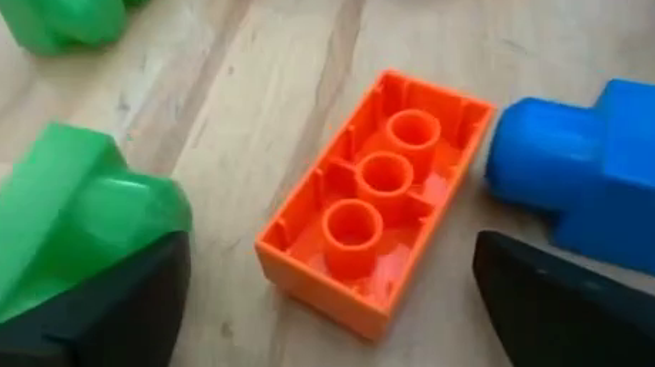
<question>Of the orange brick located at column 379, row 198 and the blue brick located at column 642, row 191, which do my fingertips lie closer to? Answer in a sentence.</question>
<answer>That's the orange brick.</answer>
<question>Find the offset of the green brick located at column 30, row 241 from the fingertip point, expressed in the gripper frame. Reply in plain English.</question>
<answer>To get to the green brick located at column 30, row 241: 6.5 centimeters to the left, 0.8 centimeters up and 1.1 centimeters back.</answer>
